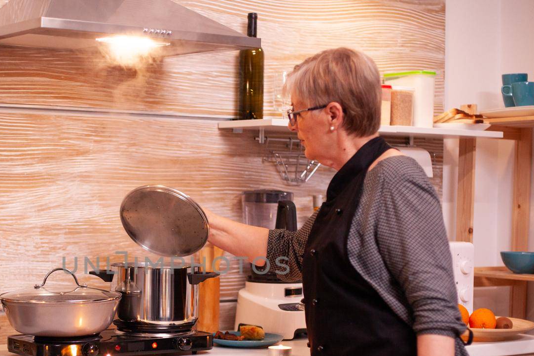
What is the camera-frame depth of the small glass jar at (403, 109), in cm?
253.5
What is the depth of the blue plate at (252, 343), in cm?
213.9
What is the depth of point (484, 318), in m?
2.264
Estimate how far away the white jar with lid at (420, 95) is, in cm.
257.4
